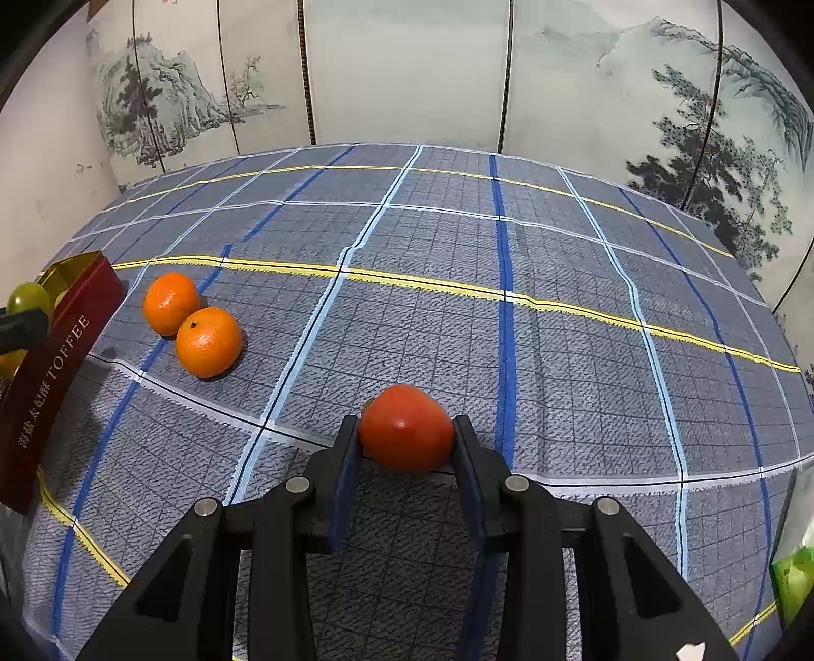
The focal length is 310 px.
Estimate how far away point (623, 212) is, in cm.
28.8
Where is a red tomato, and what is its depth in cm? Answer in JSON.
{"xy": [406, 433], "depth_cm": 9.9}
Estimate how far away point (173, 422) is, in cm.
12.7
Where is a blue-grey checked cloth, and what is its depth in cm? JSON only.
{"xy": [509, 254], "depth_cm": 21.0}
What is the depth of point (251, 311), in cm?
17.6
